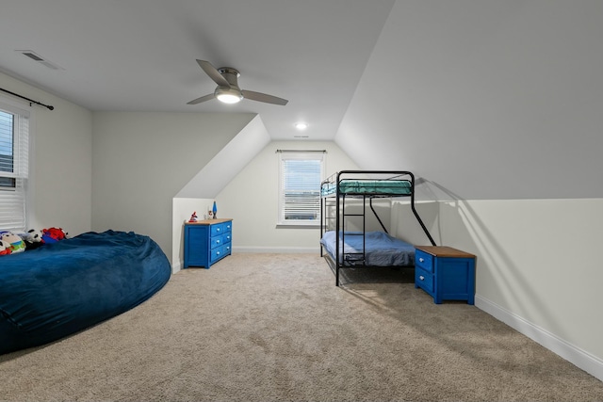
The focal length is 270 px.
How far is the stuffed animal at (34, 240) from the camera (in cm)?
302.3
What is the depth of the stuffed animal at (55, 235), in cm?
329.5
